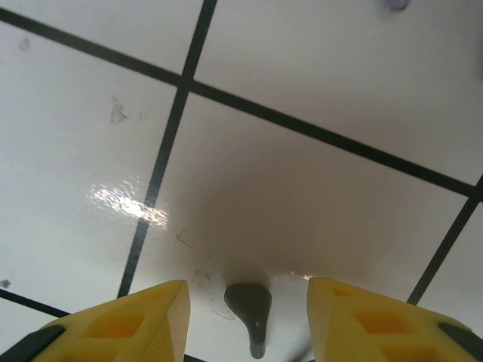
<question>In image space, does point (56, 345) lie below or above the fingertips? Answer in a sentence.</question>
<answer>In the frame, point (56, 345) is below the fingertips.</answer>
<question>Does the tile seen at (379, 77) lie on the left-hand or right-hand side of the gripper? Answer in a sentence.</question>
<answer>To reach the tile seen at (379, 77), the hand has to go right.</answer>
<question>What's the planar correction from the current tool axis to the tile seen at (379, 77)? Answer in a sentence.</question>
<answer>The in-plane displacement from the gripper axis to the tile seen at (379, 77) amounts to 39 mm to the right and 61 mm up.</answer>
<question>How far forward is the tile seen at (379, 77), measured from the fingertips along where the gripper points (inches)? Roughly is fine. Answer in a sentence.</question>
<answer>In the pointing direction, the distance still to close between the jaws and the tile seen at (379, 77) is 1 inch.</answer>
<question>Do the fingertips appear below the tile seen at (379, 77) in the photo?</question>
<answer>Yes.</answer>
